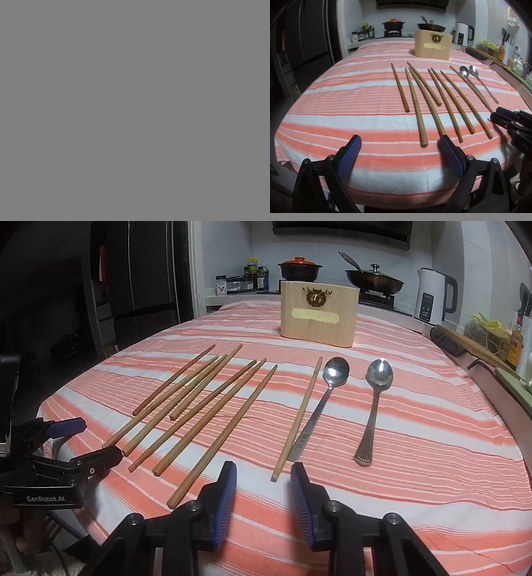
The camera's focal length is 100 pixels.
- camera depth of the striped tablecloth near (352, 101): 0.170 m
- the wooden utensil holder near (433, 45) distance to camera: 0.347 m
- pixel (389, 103) depth: 0.165 m
- depth of pixel (332, 45): 0.618 m
- 3D dist the striped tablecloth near (352, 101) to the wooden utensil holder near (433, 45): 0.381 m
- camera depth of pixel (448, 49): 0.348 m
- foreground pick, pixel (363, 129) vs pixel (335, 112): Pixel (363, 129)
